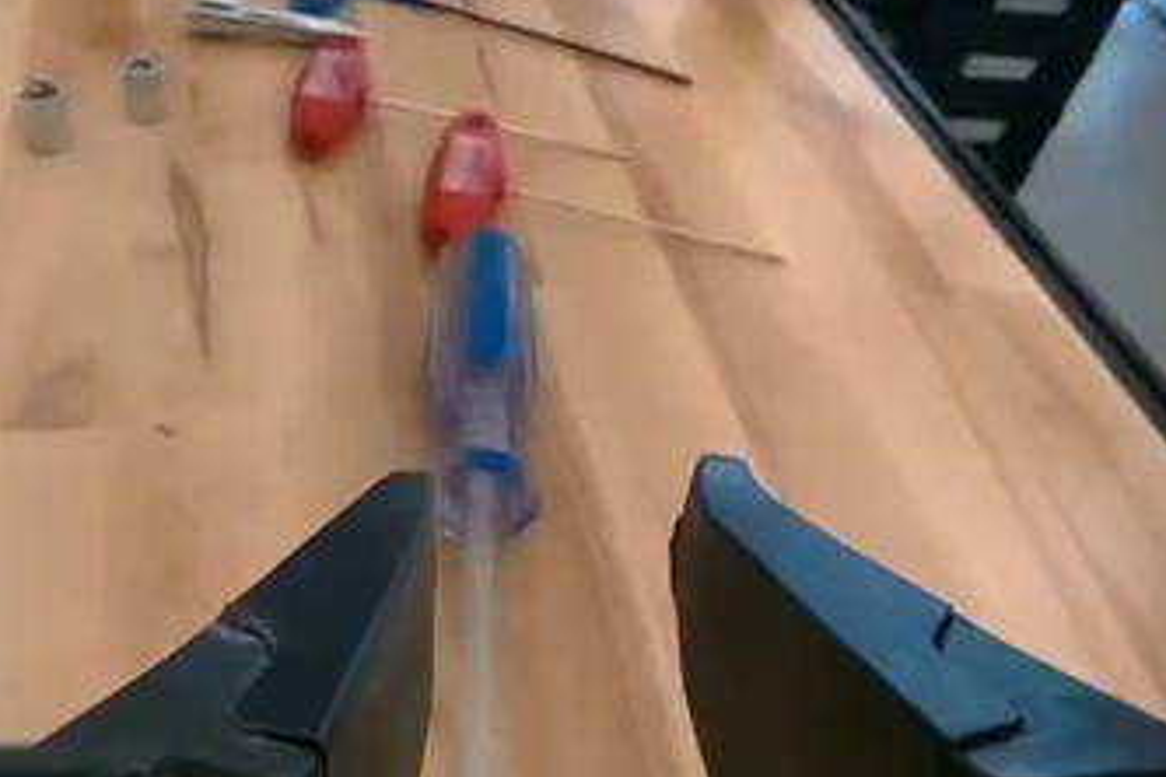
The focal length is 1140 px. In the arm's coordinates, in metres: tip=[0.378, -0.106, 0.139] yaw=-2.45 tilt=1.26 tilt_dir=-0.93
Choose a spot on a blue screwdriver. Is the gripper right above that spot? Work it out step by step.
Blue screwdriver: pixel (474, 351)
Going straight down, the gripper lands: below the image
Gap right in the image ~ 0.009 m
Gap up in the image ~ 0.159 m
Image right, in the arm's axes = (cos(yaw), sin(yaw)) = (cos(-2.45), sin(-2.45)) = (-0.770, -0.638)
Image up, in the arm's axes = (-sin(yaw), cos(yaw)) = (0.638, -0.770)
Move = gap right * image right + gap up * image up = 0.009 * (-0.770, -0.638) + 0.159 * (0.638, -0.770) = (0.095, -0.128) m
New position = tip + move = (0.378, -0.106) + (0.095, -0.128) = (0.473, -0.234) m
Distance to move = sqrt(0.095**2 + (-0.128)**2) = 0.159 m
Lined up (within 0.02 m)? 0.159 >= 0.02, so no
